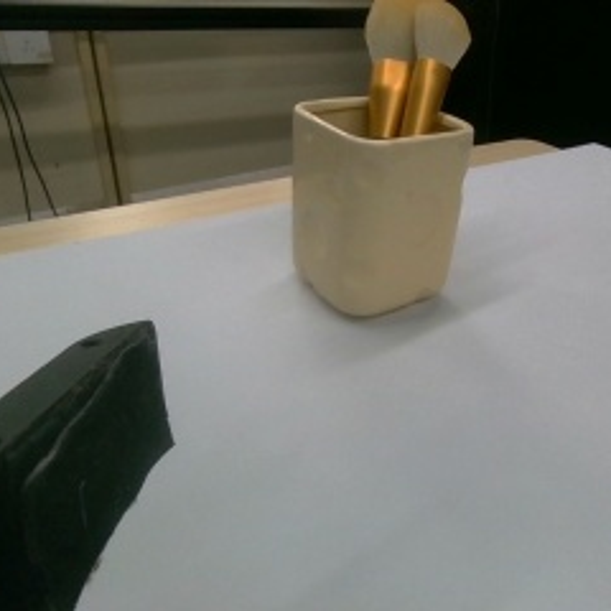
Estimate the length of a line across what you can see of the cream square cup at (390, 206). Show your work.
Physical size: about 9.6 cm
Edges: (294, 206), (459, 206)
Size in pixels = 459 - 294 = 165 px
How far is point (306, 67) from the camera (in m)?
1.613
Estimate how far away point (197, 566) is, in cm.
19.4
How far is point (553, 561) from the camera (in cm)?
20.6
